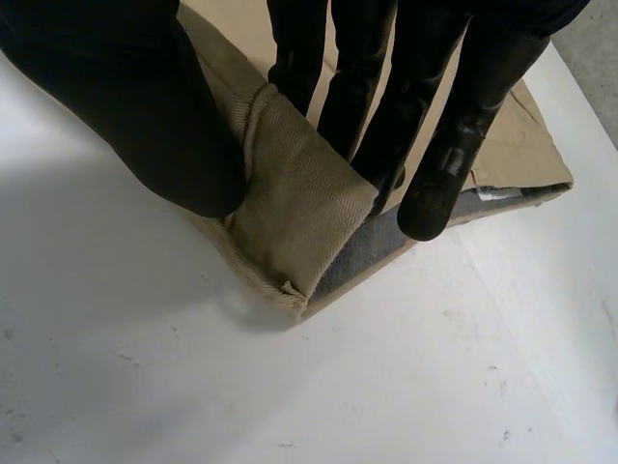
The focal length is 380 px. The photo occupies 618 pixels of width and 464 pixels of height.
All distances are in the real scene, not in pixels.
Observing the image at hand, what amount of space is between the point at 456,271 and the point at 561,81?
490mm

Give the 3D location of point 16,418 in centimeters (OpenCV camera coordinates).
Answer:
(-7.8, 5.1, 10.1)

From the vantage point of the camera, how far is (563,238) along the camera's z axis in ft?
1.11

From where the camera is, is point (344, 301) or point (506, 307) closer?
point (344, 301)

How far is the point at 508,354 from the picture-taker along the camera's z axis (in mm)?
229

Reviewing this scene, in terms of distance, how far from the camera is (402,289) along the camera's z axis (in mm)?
198

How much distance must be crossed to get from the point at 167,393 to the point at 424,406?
119mm

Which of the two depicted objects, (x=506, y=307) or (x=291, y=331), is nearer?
(x=291, y=331)

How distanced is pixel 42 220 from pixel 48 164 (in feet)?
0.07

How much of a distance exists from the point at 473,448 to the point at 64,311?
19.1cm

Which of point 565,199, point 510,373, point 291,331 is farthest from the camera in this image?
point 565,199

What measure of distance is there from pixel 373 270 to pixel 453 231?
3.26 inches

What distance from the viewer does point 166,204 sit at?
0.474ft

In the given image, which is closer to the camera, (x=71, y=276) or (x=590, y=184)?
(x=71, y=276)

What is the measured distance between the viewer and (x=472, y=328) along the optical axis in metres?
0.22

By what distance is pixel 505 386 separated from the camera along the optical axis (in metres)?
0.22

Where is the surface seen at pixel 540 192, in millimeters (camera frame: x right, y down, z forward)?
(205, -32, 331)

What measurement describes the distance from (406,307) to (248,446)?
0.335ft

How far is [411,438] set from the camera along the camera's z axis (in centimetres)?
16.8

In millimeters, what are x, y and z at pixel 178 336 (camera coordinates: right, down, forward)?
(-44, 37, 130)

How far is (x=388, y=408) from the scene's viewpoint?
166mm

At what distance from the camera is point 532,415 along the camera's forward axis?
0.725ft

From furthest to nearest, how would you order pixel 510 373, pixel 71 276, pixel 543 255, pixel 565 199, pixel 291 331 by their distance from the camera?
pixel 565 199 > pixel 543 255 > pixel 510 373 > pixel 291 331 > pixel 71 276
